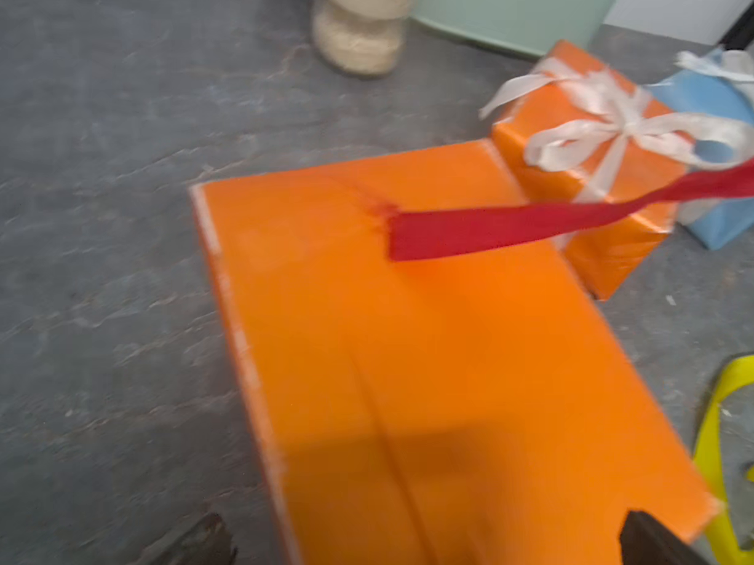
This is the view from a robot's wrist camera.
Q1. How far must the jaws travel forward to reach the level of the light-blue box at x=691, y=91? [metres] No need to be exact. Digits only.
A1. 0.33

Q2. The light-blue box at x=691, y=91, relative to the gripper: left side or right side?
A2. right

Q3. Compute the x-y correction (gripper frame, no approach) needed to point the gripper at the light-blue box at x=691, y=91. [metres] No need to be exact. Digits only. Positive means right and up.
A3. 0.23, 0.07

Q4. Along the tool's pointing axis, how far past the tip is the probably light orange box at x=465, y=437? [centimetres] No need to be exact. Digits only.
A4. 4

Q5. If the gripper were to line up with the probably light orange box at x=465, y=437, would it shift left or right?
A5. right

